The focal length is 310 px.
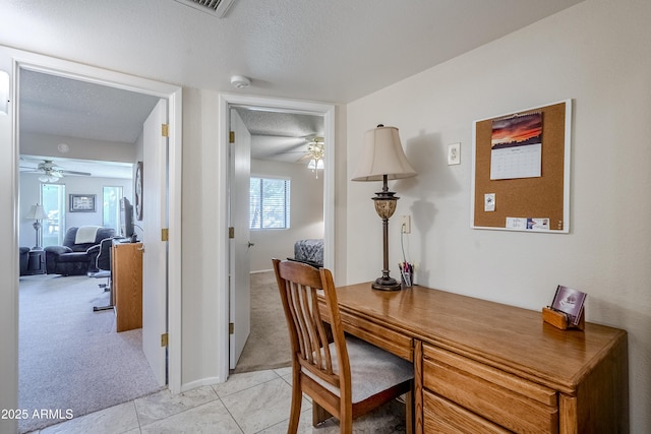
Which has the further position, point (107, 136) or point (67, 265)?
point (67, 265)

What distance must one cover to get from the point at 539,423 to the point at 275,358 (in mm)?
2095

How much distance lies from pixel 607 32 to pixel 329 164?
1672mm

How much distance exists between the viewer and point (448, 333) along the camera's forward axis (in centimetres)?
115

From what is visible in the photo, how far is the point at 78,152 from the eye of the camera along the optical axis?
411 cm

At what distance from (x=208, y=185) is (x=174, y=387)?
1.41 meters

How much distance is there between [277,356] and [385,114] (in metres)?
2.15

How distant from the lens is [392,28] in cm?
147

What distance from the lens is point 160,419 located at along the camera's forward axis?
1840 mm

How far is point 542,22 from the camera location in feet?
4.64

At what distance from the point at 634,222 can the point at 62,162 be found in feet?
24.9

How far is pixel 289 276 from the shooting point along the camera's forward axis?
133 centimetres

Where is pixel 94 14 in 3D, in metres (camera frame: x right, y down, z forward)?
(-1.02, -0.89, 1.36)

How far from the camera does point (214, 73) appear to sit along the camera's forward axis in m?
1.93

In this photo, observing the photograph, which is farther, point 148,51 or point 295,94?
point 295,94

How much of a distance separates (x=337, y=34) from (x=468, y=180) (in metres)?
1.03

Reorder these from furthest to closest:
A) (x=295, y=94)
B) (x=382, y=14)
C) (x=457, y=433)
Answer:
(x=295, y=94) → (x=382, y=14) → (x=457, y=433)

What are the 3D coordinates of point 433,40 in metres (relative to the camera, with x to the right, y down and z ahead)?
(0.55, -0.90, 1.57)

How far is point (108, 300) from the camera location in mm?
4383

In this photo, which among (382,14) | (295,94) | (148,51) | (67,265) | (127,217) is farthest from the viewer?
(67,265)

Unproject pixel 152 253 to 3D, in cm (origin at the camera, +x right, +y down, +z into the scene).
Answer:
(-137, 29, 244)

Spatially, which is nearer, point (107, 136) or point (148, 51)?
point (148, 51)

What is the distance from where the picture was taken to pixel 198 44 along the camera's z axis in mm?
1602
